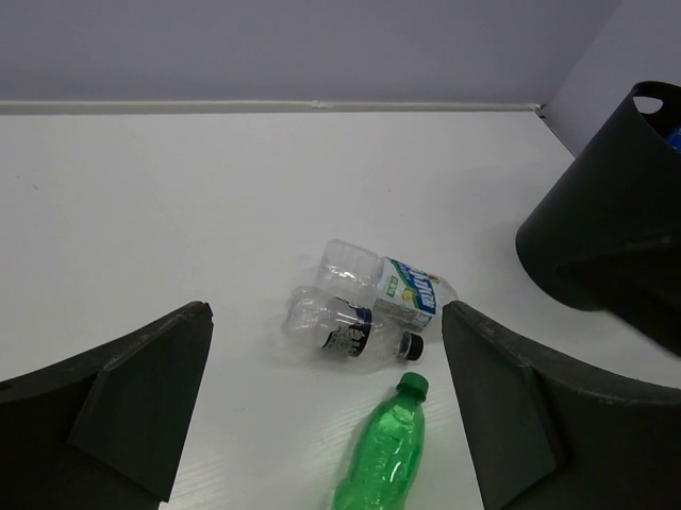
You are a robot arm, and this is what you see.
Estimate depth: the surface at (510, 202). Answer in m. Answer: That's 0.696 m.
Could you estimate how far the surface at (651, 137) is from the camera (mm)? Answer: 421 mm, roughly.
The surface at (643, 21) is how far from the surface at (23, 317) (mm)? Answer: It comes to 1041 mm.
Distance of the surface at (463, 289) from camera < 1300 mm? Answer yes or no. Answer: yes
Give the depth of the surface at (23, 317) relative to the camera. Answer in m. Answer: Looks like 0.403 m.
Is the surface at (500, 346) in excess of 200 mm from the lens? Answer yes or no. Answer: no
